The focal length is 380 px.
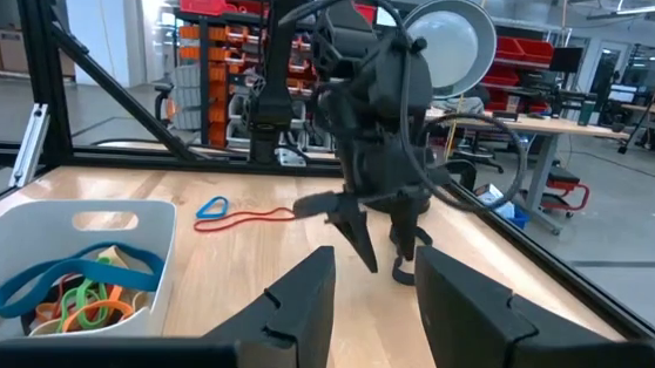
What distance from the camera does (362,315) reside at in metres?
0.37

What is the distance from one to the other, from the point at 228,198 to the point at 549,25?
17.253 feet

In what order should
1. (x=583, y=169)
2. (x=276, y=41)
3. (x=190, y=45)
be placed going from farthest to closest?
(x=583, y=169), (x=190, y=45), (x=276, y=41)

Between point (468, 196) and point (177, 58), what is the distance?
262.9 cm

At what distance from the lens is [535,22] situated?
460.2cm

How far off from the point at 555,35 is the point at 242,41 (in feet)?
13.31

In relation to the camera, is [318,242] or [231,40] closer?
[318,242]

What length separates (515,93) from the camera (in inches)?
125.35

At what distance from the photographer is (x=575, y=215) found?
293.2cm

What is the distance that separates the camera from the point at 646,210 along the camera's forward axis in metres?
3.17

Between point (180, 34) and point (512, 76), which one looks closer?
point (180, 34)

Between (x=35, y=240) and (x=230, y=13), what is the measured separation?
2184 mm

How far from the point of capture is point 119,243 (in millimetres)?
355

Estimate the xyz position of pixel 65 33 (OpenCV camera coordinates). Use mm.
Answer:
(-421, -242, 626)

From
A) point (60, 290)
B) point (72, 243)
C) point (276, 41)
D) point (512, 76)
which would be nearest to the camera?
point (60, 290)

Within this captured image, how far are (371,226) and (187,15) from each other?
2364 mm

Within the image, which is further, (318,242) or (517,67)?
(517,67)

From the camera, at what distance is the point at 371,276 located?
437 millimetres

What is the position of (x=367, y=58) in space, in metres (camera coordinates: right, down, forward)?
(0.038, -0.118, 0.361)

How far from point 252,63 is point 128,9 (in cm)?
360.1

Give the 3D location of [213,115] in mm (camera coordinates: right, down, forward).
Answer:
(-754, -452, 2556)

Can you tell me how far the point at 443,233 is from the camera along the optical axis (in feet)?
1.84

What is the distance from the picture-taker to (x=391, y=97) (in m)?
0.34
